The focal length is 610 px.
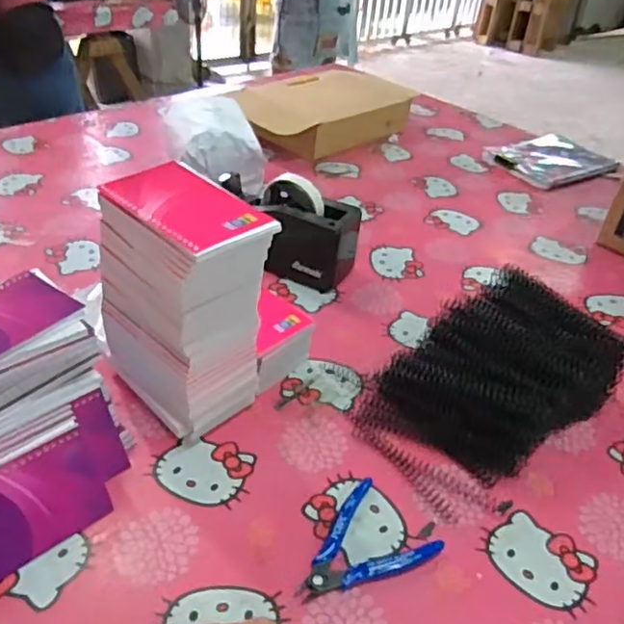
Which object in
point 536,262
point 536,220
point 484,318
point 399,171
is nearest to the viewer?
point 484,318

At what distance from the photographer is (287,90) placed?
1.17 meters

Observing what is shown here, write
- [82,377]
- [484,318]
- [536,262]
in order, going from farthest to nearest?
[536,262]
[484,318]
[82,377]

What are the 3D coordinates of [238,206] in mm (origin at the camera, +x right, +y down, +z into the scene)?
(-60, -85, 491)

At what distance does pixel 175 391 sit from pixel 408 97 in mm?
877

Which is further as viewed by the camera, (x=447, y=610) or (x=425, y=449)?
(x=425, y=449)

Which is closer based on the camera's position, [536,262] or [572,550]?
[572,550]

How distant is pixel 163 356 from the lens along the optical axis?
0.52 m

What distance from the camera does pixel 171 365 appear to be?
0.52m

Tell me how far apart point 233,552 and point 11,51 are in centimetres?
165.6

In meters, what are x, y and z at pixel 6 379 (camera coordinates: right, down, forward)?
(-0.239, 0.053, 0.463)

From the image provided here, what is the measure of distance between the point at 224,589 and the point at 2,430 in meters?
0.21

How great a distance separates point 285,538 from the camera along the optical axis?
0.50 m

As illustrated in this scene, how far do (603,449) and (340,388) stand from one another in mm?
265

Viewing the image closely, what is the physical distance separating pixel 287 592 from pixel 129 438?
0.21 m

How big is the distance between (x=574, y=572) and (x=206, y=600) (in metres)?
0.30

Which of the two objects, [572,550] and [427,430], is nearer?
[572,550]

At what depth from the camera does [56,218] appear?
0.88m

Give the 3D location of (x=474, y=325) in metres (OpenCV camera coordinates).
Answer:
(0.168, 0.014, 0.646)

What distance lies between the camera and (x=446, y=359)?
62.4 centimetres

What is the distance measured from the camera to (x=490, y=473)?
1.855ft

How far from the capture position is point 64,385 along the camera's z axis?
1.661ft

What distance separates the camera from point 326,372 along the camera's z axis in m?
0.66
